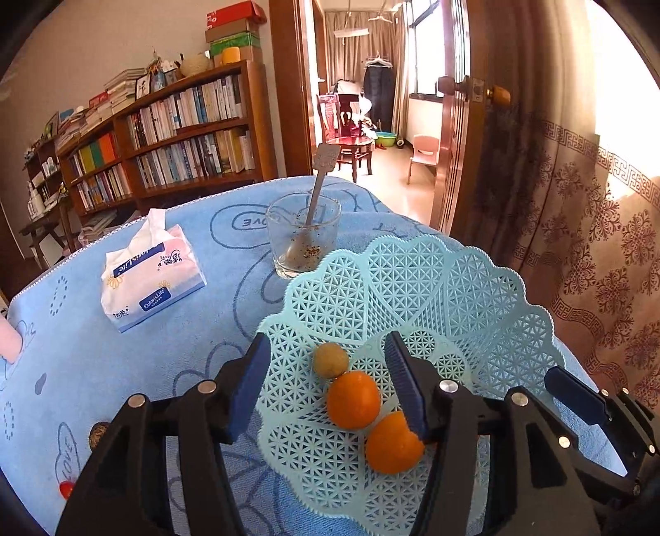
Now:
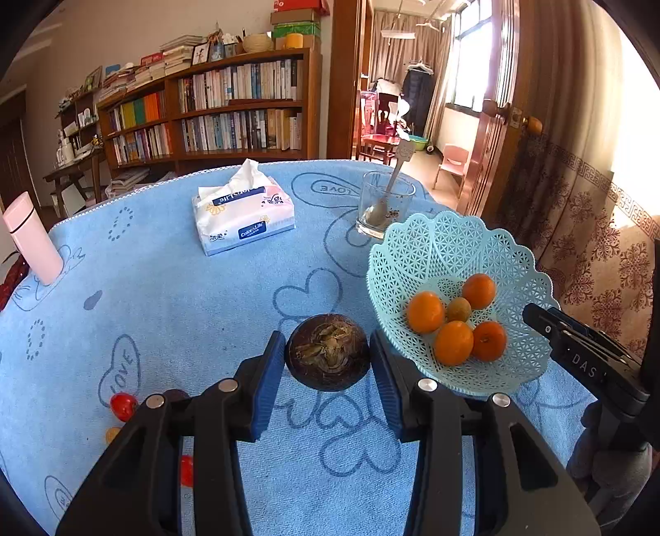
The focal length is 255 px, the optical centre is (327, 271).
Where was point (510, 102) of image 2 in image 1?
[468, 74]
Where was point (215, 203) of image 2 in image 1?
[115, 274]
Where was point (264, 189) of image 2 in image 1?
[163, 245]
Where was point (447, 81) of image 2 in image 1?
[408, 71]
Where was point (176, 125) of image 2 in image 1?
[131, 163]
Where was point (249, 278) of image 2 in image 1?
[152, 361]
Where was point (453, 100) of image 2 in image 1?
[416, 89]
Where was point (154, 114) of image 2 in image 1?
[110, 154]
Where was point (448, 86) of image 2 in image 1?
[409, 76]
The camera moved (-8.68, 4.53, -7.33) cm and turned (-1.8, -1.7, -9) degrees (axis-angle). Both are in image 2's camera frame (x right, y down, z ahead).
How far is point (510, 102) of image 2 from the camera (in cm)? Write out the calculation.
Same point in image 1: (468, 74)
Lens distortion: too large to triangulate
Estimated depth ≈ 41.9 cm
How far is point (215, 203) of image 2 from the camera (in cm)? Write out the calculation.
Same point in image 1: (115, 274)
Lens distortion: too large to triangulate
Estimated depth ≈ 28.9 cm
